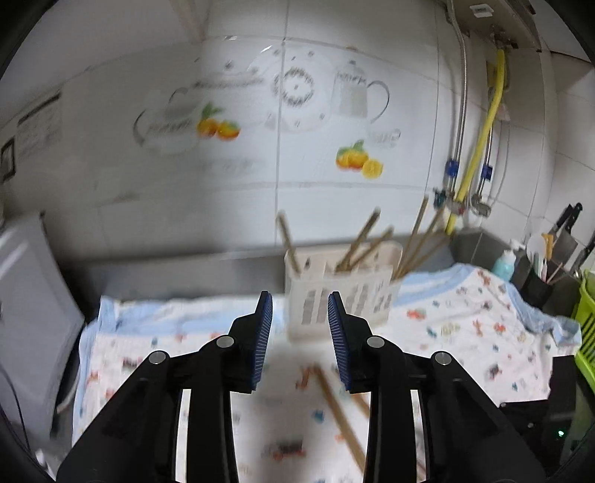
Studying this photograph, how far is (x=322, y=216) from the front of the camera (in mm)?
419

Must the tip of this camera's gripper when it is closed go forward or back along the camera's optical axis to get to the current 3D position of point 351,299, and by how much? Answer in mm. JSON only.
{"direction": "forward", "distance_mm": 197}

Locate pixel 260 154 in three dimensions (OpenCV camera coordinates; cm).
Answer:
(-6.3, -13.5, 33.9)

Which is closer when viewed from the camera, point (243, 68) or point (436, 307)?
point (243, 68)

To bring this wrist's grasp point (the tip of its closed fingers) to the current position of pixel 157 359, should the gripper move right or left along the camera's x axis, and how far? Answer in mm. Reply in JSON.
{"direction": "left", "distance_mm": 51}

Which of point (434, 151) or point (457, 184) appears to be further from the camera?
point (457, 184)

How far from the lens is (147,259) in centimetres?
33.8

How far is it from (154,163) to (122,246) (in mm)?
172

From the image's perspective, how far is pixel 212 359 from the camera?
0.218 ft

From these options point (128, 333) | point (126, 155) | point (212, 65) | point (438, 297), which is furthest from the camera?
point (438, 297)

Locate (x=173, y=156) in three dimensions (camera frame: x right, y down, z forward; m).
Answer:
(-0.196, -0.131, 0.299)

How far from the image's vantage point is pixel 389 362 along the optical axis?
0.07 metres

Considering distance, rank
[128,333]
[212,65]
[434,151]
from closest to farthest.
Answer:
[212,65]
[128,333]
[434,151]

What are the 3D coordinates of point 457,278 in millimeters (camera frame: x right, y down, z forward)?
(435, 105, 519)

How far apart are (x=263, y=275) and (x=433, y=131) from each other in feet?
1.51

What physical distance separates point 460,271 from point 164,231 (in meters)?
0.72

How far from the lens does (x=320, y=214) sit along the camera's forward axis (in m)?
0.42

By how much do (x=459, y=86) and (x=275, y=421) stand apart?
0.74 metres

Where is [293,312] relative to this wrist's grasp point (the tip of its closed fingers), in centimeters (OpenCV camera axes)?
(-0.9, 7.1, 19.4)

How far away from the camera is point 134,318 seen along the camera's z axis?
1.100 ft

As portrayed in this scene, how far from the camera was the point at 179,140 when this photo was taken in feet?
0.96

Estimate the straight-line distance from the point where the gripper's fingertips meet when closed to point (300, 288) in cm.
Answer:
17.0

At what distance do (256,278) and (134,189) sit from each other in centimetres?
26.9

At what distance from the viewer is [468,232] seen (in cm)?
54.7

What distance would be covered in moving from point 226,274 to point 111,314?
0.27 meters

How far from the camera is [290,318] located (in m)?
0.34

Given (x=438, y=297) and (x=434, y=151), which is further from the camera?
(x=438, y=297)
